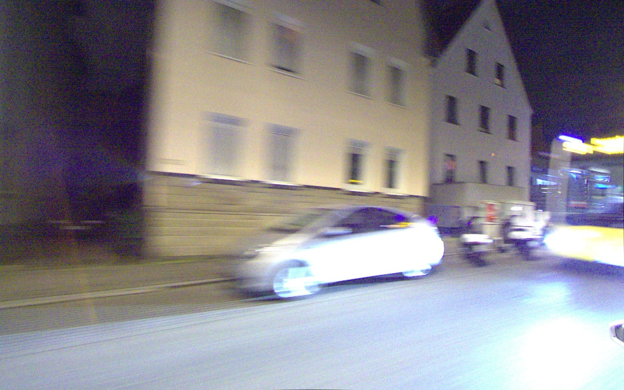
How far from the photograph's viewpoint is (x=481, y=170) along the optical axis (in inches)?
744

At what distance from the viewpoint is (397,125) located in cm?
1147

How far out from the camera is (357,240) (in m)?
5.61

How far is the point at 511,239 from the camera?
9242 millimetres

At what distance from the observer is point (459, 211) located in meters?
13.8

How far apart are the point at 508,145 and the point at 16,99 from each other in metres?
22.9

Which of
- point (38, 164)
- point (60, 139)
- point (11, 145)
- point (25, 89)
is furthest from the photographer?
point (60, 139)

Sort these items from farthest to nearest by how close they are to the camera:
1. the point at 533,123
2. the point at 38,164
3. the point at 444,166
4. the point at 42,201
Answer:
the point at 533,123 → the point at 444,166 → the point at 42,201 → the point at 38,164

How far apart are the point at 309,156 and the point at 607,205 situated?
8472mm

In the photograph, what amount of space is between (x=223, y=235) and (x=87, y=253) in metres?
3.46

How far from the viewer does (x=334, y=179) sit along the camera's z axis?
10038 mm

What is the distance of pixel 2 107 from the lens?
720cm

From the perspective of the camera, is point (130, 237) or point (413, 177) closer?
point (130, 237)

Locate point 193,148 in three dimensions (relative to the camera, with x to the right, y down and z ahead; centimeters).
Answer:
(-298, -117, 787)

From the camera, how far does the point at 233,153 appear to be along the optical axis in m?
8.66

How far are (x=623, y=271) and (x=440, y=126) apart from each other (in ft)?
35.8

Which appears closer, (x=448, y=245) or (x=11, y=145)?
(x=11, y=145)

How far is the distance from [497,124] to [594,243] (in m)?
14.2

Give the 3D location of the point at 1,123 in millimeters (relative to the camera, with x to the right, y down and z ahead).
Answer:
(-7122, -1617, 7284)

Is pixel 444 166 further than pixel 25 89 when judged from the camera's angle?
Yes

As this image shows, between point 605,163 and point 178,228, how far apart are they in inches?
392

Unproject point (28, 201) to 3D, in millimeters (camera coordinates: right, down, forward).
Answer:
(-8673, 136, 9718)

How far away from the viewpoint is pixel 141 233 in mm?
7950
